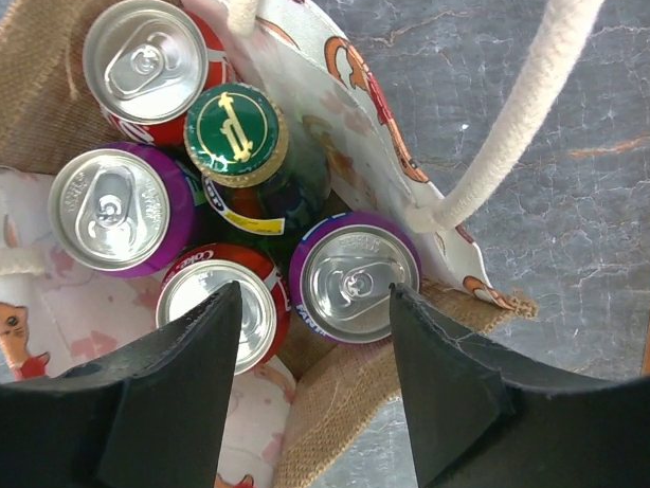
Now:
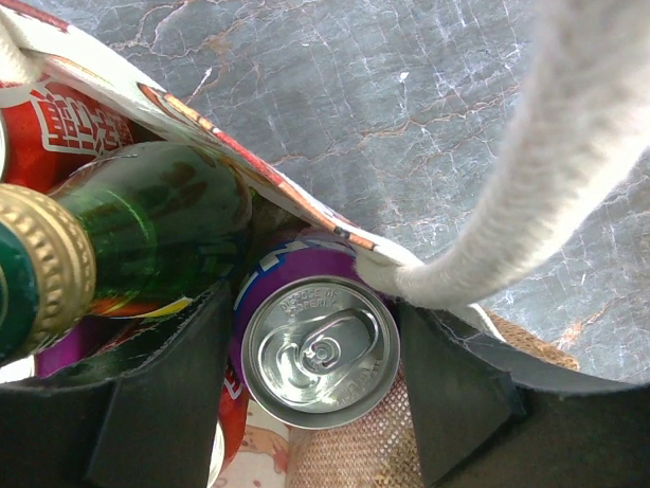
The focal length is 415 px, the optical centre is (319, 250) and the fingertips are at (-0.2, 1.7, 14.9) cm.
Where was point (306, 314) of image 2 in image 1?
[356, 252]
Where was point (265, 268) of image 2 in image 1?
[334, 216]
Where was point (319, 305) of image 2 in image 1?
[367, 248]
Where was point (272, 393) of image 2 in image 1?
[314, 303]
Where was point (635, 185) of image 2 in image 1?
[636, 266]
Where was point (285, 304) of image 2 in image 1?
[343, 241]
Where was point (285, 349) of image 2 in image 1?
[333, 273]
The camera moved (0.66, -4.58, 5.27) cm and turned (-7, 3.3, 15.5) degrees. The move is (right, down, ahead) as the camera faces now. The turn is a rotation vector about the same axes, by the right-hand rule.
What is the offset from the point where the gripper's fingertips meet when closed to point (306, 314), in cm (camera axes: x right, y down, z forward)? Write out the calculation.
Same point in image 1: (356, 252)
Lens distortion: small
Without the rotation = (356, 252) rotated by (7, -3.3, -15.5) degrees = (325, 195)
Shift in y = 195 - 314 = -119 px
Pixels from centre = 195 - 250 = -55 px
Depth = (focal length * move down - pixels from centre * move ahead) / shift = (415 * (-4.58) - (-55) * 5.27) / (-119) = (-1900.7 - (-289.85)) / (-119) = -1610.85 / (-119) = 13.5 cm
Right of the camera = (x - centre x) * depth / focal length = (306 - 319) * 13.5 / 415 = -0.4 cm
Down from the camera = (y - centre y) * depth / focal length = (314 - 250) * 13.5 / 415 = 2.1 cm
Offset = (right, down, depth) - fingertips = (-0.4, 2.1, 13.5) - (-0.2, 1.7, 14.9) = (-0.2, 0.4, -1.4) cm
Between the fingers? yes
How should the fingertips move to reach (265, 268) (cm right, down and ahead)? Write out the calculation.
Same point in image 1: (334, 216)
Lens distortion: small
Without the rotation = (334, 216) rotated by (7, -3.3, -15.5) degrees = (294, 165)
Shift in y = 165 - 268 = -103 px
Pixels from centre = 165 - 250 = -85 px
Depth = (focal length * move down - pixels from centre * move ahead) / shift = (415 * (-4.58) - (-85) * 5.27) / (-103) = (-1900.7 - (-447.95)) / (-103) = -1452.75 / (-103) = 14.1 cm
Right of the camera = (x - centre x) * depth / focal length = (265 - 319) * 14.1 / 415 = -1.8 cm
Down from the camera = (y - centre y) * depth / focal length = (268 - 250) * 14.1 / 415 = 0.6 cm
Offset = (right, down, depth) - fingertips = (-1.8, 0.6, 14.1) - (-0.2, 1.7, 14.9) = (-1.6, -1.1, -0.8) cm
Between the fingers? maybe
